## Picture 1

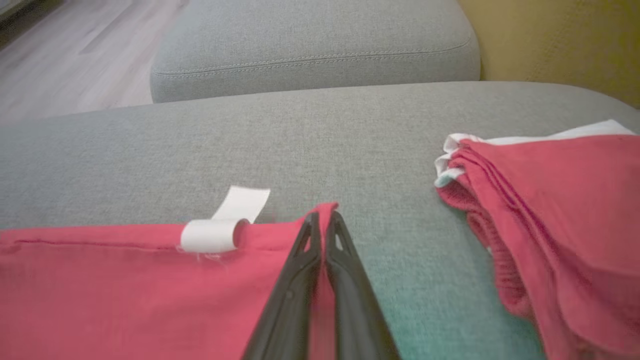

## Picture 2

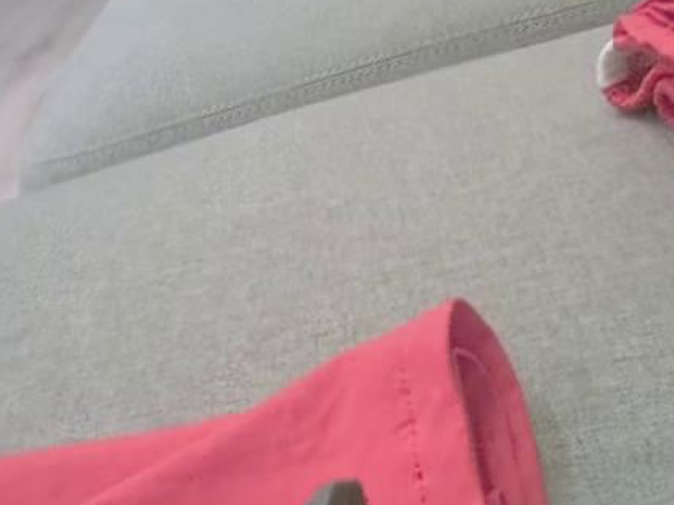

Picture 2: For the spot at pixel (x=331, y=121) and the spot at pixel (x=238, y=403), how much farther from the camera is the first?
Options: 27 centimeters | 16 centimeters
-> 16 centimeters
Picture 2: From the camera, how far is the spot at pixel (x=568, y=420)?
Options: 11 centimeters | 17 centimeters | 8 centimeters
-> 17 centimeters
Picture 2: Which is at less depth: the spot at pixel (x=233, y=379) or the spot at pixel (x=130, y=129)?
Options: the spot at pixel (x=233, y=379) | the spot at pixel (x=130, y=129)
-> the spot at pixel (x=233, y=379)
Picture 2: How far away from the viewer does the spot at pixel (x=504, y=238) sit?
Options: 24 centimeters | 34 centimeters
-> 24 centimeters
